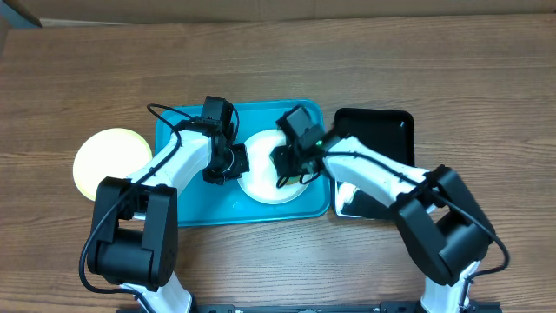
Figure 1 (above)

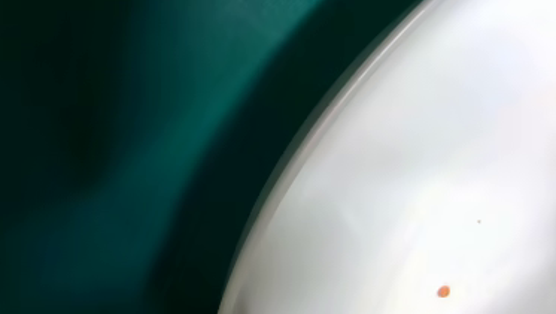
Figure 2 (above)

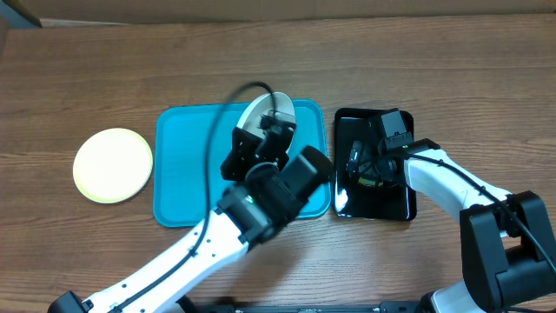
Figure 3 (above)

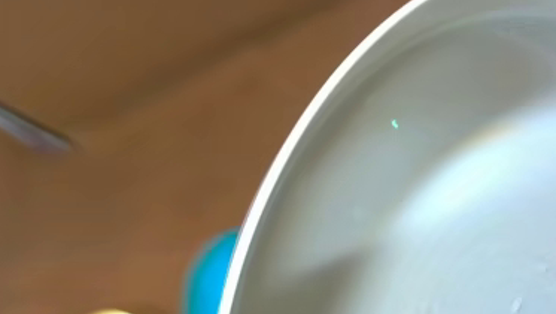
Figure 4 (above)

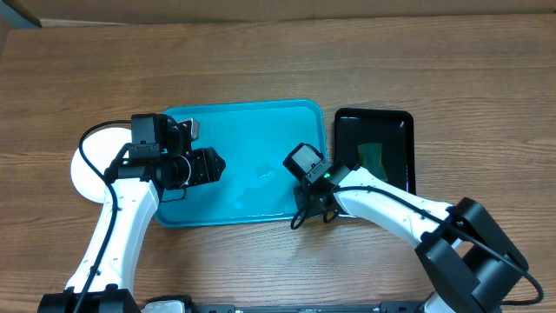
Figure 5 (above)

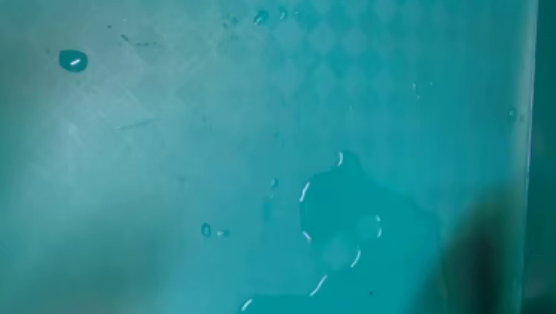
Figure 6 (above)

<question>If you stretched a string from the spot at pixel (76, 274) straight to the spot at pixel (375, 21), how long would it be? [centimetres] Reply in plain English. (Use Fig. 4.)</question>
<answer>From the spot at pixel (76, 274) to the spot at pixel (375, 21) it is 45.0 cm.</answer>
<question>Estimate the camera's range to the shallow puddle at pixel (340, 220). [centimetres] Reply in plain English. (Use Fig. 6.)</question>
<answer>The camera sees the shallow puddle at pixel (340, 220) at a depth of 23.0 cm.</answer>
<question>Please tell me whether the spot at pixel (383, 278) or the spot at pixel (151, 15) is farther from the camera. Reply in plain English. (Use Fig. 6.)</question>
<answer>Between the spot at pixel (383, 278) and the spot at pixel (151, 15), the more distant from the lens is the spot at pixel (383, 278).</answer>
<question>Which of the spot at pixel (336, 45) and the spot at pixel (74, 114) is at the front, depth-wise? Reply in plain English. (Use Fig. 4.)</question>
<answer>Between the spot at pixel (336, 45) and the spot at pixel (74, 114), the one more in the foreground is the spot at pixel (336, 45).</answer>
